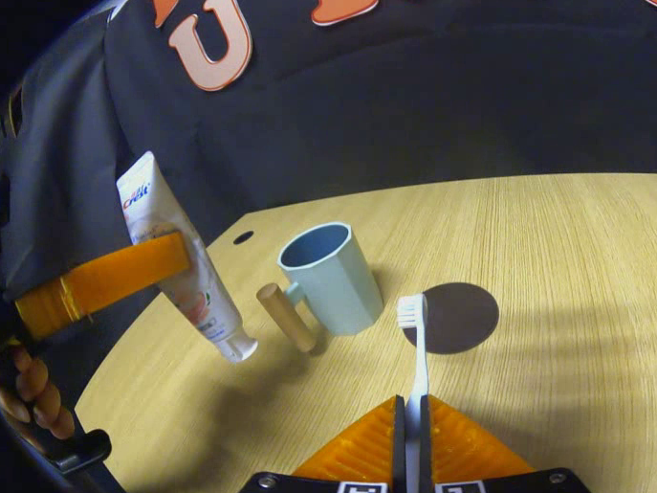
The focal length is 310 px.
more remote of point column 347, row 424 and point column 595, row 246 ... point column 595, row 246
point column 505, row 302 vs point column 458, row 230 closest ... point column 505, row 302
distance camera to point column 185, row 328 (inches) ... 17.0
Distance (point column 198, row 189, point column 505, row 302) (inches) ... 35.0
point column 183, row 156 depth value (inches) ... 31.6
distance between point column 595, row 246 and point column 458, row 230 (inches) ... 6.7
